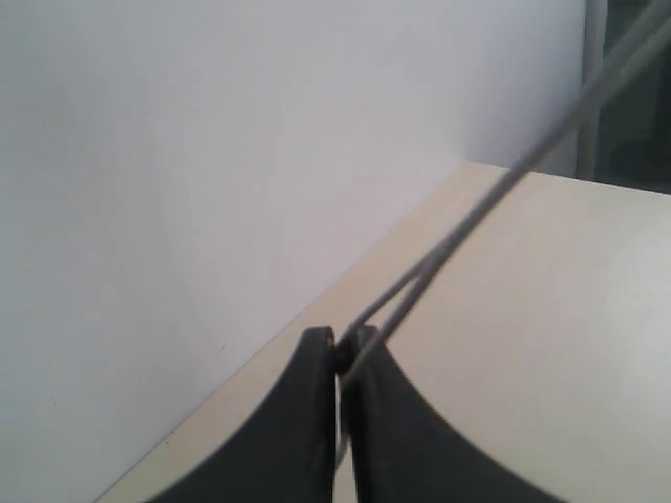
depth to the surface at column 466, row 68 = 31.0 inches
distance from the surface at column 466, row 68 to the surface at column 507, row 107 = 7.4 inches
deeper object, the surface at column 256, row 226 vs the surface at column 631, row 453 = the surface at column 256, row 226
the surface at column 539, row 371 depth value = 20.5 inches
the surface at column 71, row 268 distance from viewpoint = 16.6 inches
